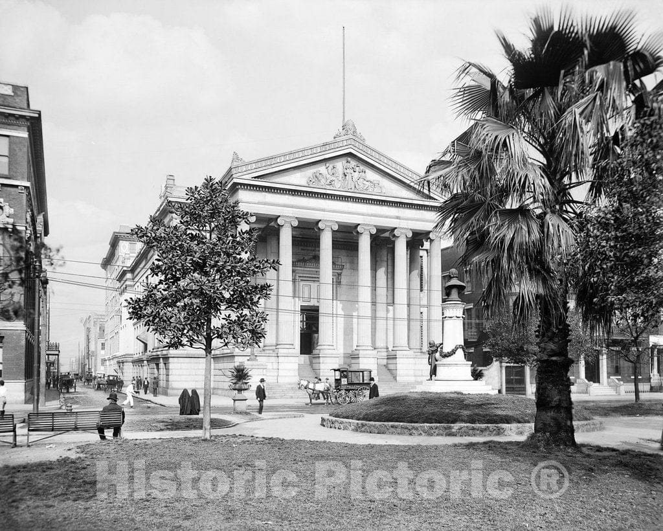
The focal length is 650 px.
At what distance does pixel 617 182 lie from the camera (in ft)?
36.5

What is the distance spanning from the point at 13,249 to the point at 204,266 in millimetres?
9231

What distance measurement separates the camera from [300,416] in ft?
84.9

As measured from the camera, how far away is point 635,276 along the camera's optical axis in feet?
35.1

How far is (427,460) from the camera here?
38.7ft

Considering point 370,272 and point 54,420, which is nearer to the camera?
point 54,420

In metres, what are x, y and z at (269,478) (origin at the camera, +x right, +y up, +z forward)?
(-0.97, -3.34, 10.13)

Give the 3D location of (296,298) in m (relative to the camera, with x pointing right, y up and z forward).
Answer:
(-3.14, -2.97, 57.47)

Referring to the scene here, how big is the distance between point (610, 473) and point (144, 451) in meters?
8.75

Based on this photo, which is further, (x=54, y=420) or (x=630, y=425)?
(x=630, y=425)

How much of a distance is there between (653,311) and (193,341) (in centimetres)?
1065

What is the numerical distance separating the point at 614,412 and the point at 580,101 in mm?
20901

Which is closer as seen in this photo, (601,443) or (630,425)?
(601,443)

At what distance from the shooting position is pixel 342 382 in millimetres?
43688

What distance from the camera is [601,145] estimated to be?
12.5m

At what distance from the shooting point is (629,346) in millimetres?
35750

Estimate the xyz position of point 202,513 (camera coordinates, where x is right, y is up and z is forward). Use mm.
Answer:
(-1581, -3038, 7898)

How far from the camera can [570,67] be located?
1238 centimetres

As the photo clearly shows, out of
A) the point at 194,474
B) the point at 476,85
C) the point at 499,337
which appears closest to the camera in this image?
the point at 194,474

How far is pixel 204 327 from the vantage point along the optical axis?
16.9 meters

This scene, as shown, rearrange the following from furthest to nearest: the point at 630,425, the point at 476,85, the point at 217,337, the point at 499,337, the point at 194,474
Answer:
the point at 499,337 > the point at 630,425 > the point at 217,337 > the point at 476,85 > the point at 194,474

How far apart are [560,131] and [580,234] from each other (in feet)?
7.04

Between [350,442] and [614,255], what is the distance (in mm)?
7603
